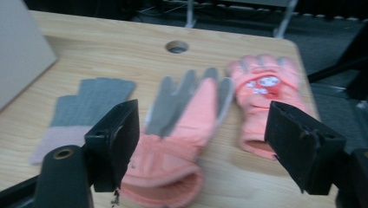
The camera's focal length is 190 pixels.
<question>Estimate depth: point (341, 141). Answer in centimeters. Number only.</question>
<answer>6.3</answer>
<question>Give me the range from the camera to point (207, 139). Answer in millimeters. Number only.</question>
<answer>209</answer>
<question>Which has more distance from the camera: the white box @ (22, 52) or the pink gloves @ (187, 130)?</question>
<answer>white box</answer>
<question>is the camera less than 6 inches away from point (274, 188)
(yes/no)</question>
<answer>no</answer>
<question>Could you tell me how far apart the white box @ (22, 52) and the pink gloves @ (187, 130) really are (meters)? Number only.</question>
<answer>0.295</answer>
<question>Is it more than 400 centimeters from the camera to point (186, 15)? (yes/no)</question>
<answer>no</answer>
